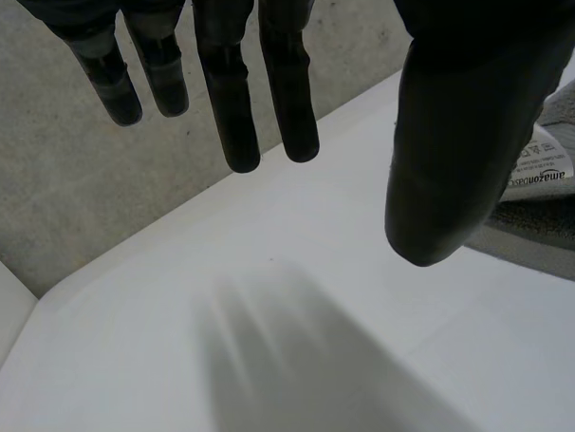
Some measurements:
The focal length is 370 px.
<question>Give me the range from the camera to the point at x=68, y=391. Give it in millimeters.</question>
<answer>315 millimeters, roughly.</answer>
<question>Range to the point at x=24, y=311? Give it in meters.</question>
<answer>0.540 meters.</answer>
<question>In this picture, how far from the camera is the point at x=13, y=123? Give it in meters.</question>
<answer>Around 0.546 meters.</answer>
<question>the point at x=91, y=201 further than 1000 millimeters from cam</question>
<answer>nope</answer>
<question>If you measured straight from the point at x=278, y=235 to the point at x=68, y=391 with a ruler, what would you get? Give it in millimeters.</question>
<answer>About 232 millimeters.</answer>
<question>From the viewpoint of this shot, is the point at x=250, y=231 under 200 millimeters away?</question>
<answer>nope</answer>
